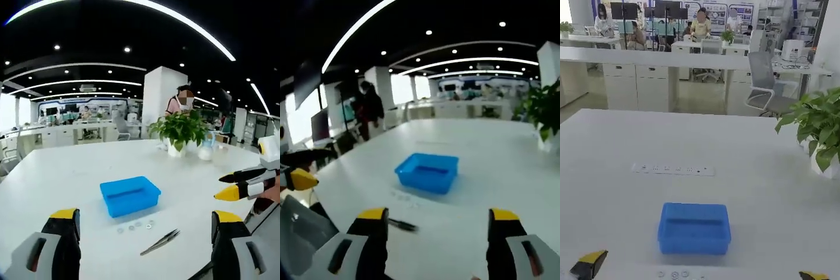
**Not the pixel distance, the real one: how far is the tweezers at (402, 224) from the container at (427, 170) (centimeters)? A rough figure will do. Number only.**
22

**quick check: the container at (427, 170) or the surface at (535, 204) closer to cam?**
surface at (535, 204)

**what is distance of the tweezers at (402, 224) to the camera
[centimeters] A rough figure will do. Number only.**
23

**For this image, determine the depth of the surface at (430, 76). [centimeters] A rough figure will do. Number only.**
500

